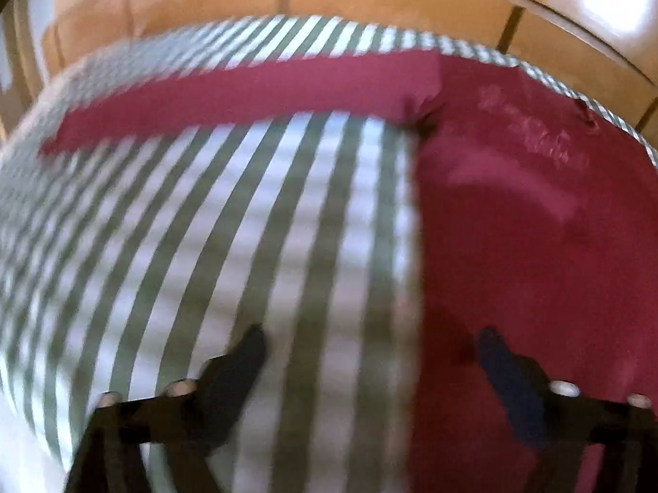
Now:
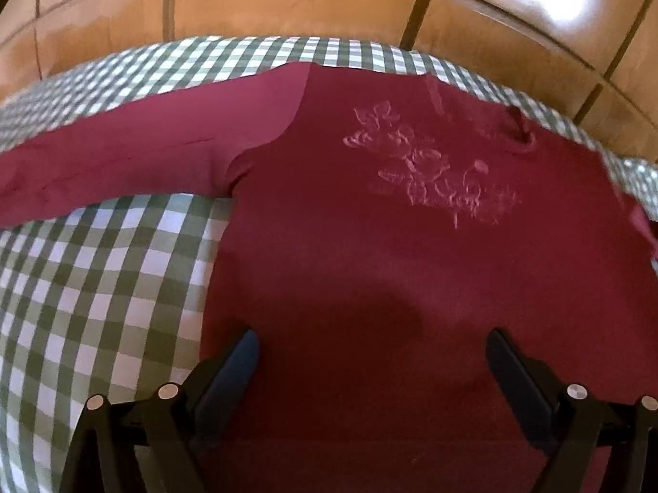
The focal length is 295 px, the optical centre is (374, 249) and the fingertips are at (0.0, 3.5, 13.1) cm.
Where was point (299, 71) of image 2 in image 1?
[430, 56]
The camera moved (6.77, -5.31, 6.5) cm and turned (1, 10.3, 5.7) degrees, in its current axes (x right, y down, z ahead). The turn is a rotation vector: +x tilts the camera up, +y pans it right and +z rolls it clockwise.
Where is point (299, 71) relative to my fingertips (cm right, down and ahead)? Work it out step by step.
Same point in image 1: (430, 56)
Lens distortion: too large to triangulate
Depth by eye ≈ 23.9 cm
Right of the camera ≈ -7.2 cm
Down from the camera ≈ -17.1 cm
Offset = (right, down, depth) - fingertips = (-7.2, -17.1, 23.9) - (0.0, 3.5, 13.1) = (-7.2, -20.6, 10.8) cm
Between the fingers? no
